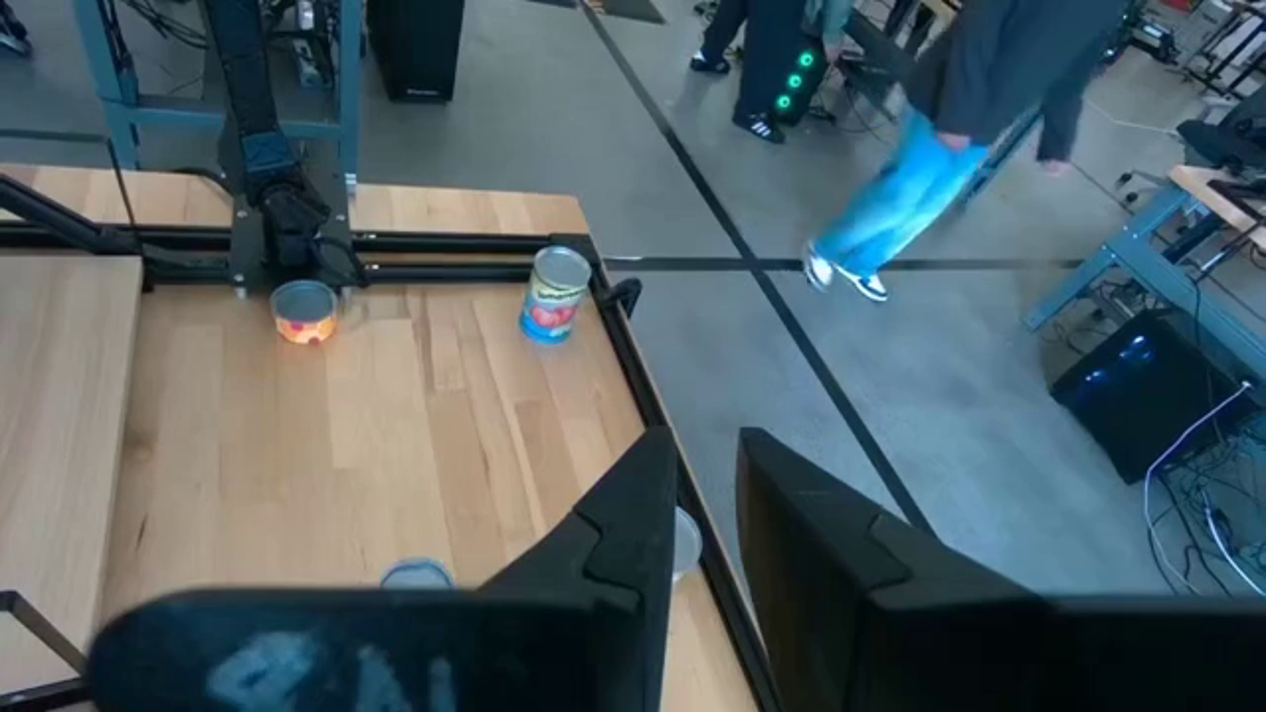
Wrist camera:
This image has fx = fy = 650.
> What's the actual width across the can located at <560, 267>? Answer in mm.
60 millimeters
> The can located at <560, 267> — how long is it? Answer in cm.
11.5 centimeters
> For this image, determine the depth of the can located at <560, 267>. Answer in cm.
75.3 centimeters
